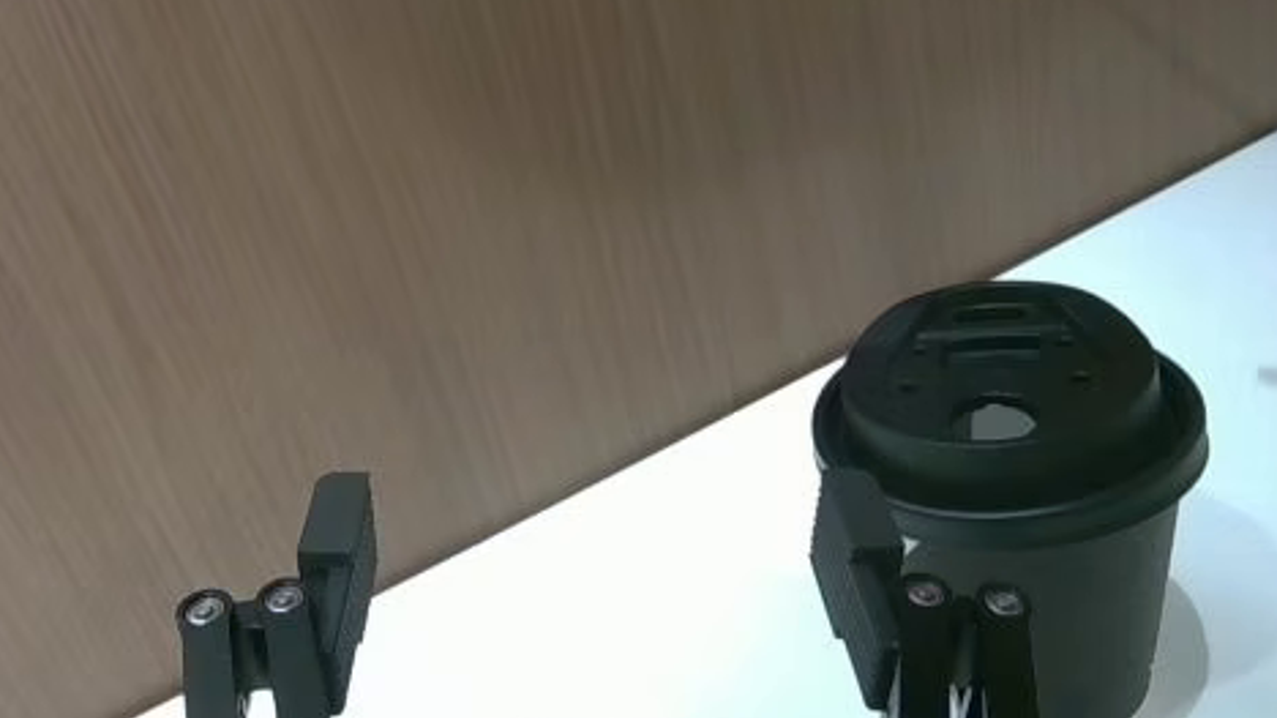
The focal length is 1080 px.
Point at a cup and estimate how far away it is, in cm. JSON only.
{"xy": [1030, 438], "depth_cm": 23.1}
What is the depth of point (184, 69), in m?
0.335
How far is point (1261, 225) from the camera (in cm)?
48.7
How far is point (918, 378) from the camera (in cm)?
26.1
